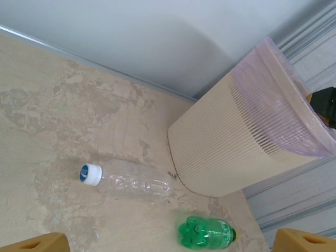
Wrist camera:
How far off are the gripper fingertips from the bin near 233,152 (m)? 0.401 metres
